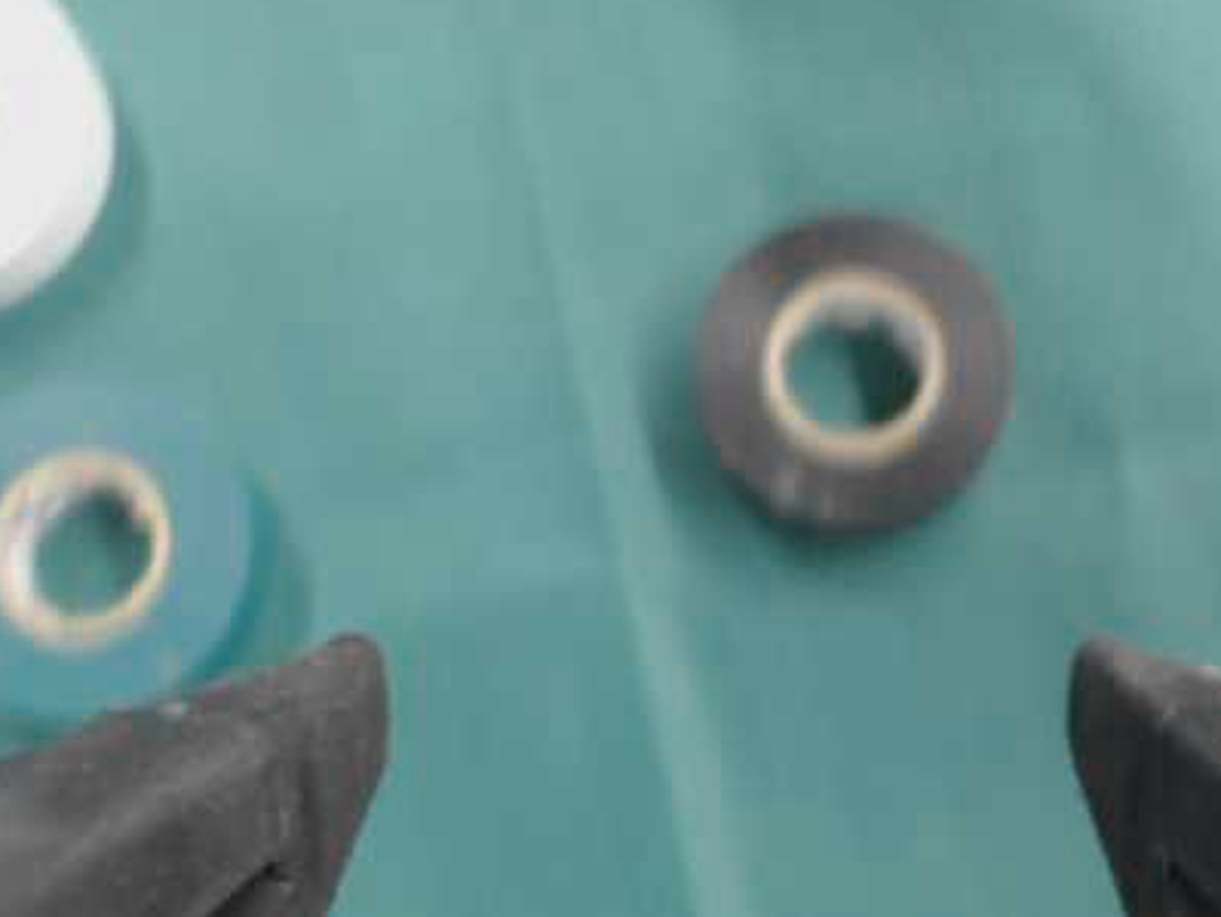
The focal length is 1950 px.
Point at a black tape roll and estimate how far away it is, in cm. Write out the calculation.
Location: (888, 277)
Endpoints: (855, 216), (855, 529)
Apparent size = 529 − 216 = 313 px
Actual size ≈ 6.8 cm
Distance = focal length × actual size / apparent size = 1950 × 6.8 / 313 = 42.4 cm
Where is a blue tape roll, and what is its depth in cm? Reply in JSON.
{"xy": [173, 645], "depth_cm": 40.5}
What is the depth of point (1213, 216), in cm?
43.3
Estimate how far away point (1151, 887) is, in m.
0.145
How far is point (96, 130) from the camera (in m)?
0.434
